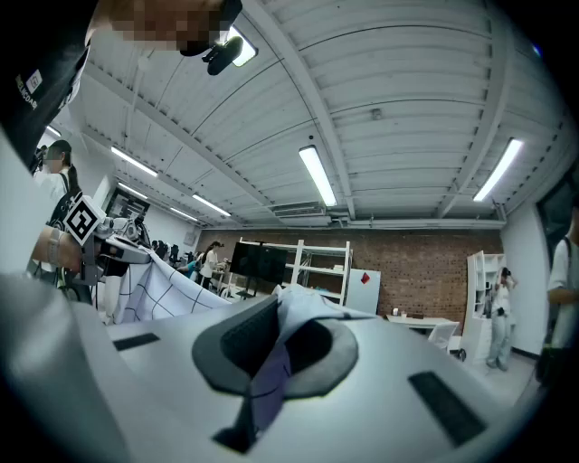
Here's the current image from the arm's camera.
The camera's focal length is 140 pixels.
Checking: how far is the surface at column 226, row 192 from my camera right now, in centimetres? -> I'd estimate 327.0 cm.
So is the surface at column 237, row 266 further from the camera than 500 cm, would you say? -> Nope.
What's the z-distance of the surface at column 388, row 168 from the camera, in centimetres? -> The surface at column 388, row 168 sits about 158.7 cm away.
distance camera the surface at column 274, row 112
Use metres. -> Maybe 1.270 m.
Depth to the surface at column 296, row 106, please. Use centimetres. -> I'd estimate 115.4 cm.
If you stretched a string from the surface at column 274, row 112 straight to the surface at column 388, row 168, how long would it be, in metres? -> I get 1.728 m.
